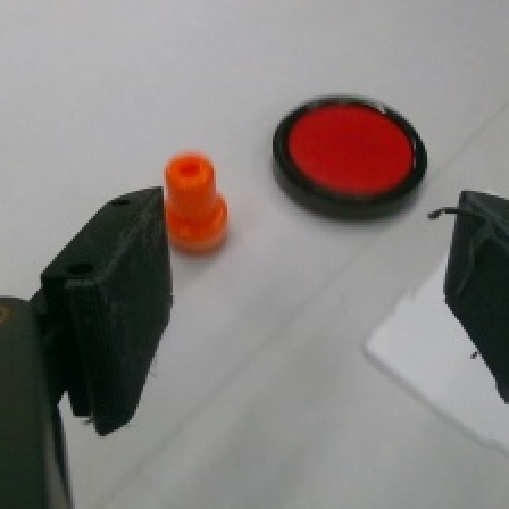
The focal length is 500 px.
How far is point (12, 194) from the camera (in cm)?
20.5
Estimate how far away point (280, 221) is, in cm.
20.8
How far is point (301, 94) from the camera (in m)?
0.253
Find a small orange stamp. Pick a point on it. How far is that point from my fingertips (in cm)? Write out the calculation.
Where the fingertips would meet: pixel (299, 251), depth ≈ 10.8 cm
Small orange stamp: pixel (196, 203), depth ≈ 18.0 cm
Forward = object depth - fingertip depth = 18.0 - 10.8 = 7.2 cm
Right of the fingertips ≈ -3.4 cm
Down from the fingertips ≈ -2.1 cm
Straight-line distance = √(forward² + right² + down²) = √(7.2² + (-3.4)² + (-2.1)²) = 8.2 cm
